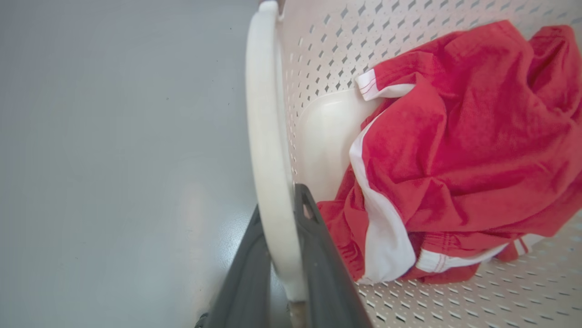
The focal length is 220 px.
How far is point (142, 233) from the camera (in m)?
0.36
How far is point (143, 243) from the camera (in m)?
0.36
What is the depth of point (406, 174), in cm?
16.2
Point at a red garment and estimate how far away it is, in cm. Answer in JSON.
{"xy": [471, 142], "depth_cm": 15.4}
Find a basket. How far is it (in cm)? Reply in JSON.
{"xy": [320, 40], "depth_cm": 16.7}
